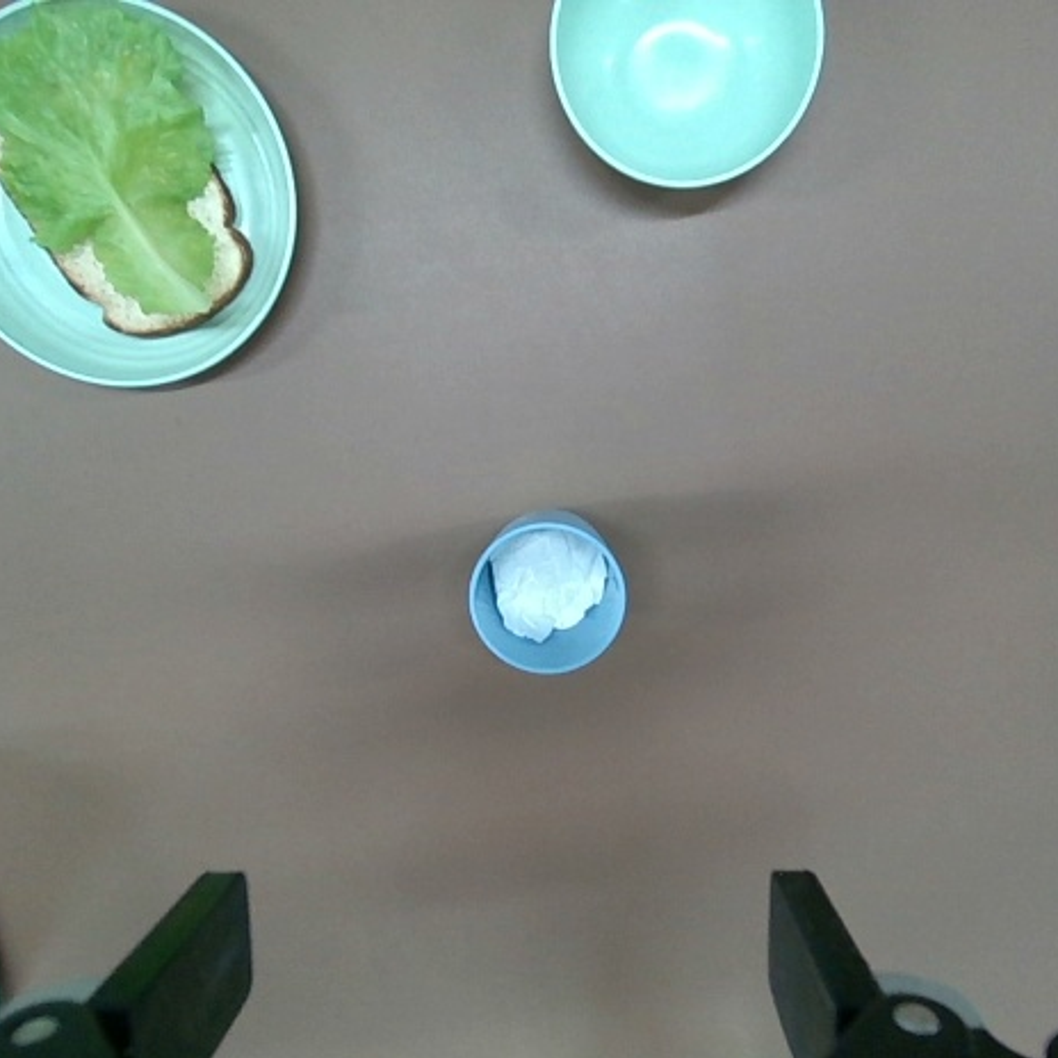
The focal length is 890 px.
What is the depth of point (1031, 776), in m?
0.585
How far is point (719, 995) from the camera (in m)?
0.620
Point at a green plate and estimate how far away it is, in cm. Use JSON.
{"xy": [17, 290], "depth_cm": 49.2}
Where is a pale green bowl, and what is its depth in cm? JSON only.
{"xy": [685, 92], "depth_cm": 47.4}
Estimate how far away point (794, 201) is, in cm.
49.8
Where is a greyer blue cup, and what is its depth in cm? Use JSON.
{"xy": [573, 648], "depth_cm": 48.3}
